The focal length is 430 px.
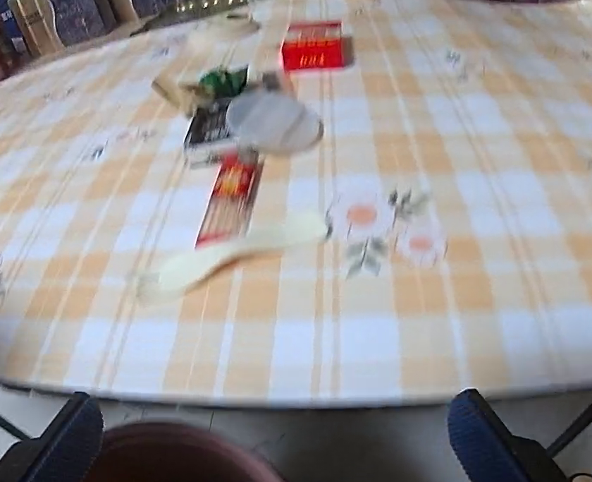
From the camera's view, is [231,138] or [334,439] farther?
[334,439]

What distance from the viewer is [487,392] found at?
0.530ft

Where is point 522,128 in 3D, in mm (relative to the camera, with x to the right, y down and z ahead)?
(171, -87, 289)

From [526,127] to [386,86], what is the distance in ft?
0.405

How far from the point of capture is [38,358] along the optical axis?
200mm

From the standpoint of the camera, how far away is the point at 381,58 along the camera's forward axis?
0.395 m

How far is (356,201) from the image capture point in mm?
251

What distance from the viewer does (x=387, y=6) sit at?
523 mm

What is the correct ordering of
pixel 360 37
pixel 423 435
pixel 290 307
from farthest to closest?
1. pixel 423 435
2. pixel 360 37
3. pixel 290 307

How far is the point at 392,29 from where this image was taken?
0.456 meters

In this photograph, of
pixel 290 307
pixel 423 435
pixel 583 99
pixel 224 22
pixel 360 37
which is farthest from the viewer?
pixel 423 435

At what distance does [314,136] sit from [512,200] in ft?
0.459

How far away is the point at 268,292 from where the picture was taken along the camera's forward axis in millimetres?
214

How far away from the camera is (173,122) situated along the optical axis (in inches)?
13.91

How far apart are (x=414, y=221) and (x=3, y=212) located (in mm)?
320

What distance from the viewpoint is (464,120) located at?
303 millimetres

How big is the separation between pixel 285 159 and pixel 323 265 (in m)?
0.099

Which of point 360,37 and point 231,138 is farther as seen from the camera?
point 360,37

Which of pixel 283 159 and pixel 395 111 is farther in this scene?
pixel 395 111

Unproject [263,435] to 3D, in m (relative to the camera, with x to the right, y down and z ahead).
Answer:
(-0.049, 0.309, 0.642)

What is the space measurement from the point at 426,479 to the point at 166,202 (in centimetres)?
55.0

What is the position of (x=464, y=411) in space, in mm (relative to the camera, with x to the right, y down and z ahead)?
(44, 43, 99)

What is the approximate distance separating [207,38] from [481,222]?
42.7 cm
